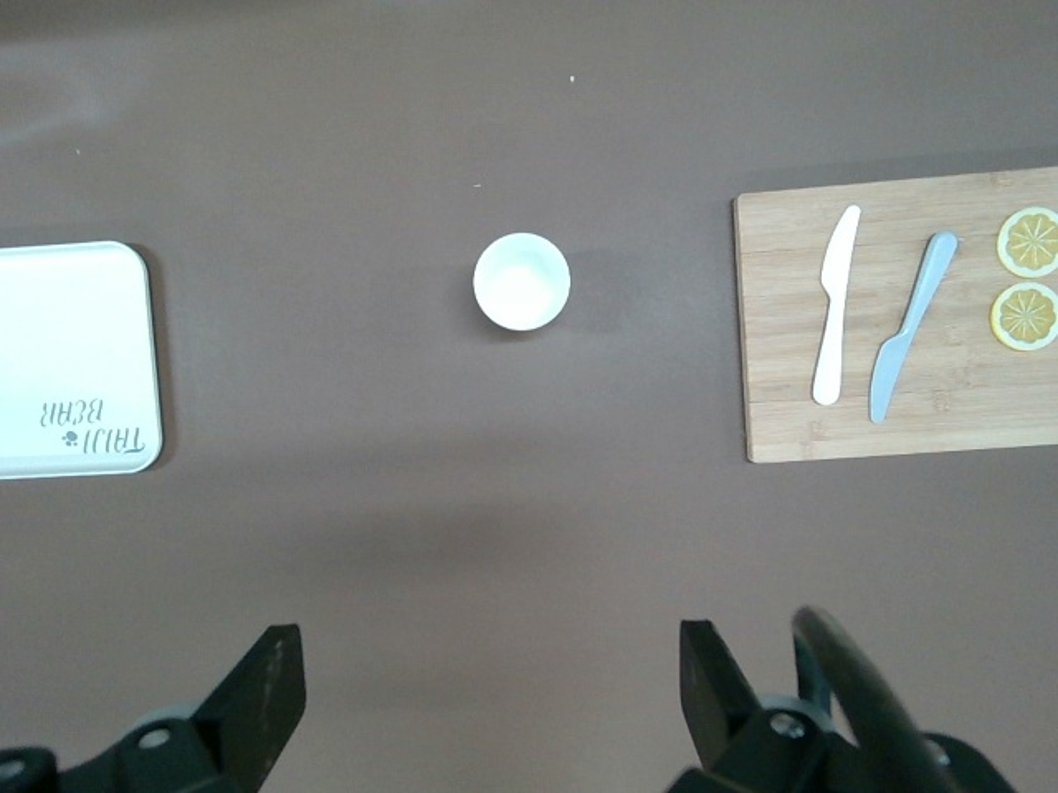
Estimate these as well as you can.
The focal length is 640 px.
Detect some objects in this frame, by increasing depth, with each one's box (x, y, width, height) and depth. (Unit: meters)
1. white cup: [473, 233, 97, 97], 0.527 m
2. light blue knife: [870, 231, 89, 192], 0.542 m
3. yellow lemon slice: [990, 283, 68, 69], 0.545 m
4. white knife: [812, 205, 49, 200], 0.551 m
5. wooden cutting board: [736, 169, 322, 294], 0.553 m
6. white tray: [0, 241, 162, 238], 0.613 m

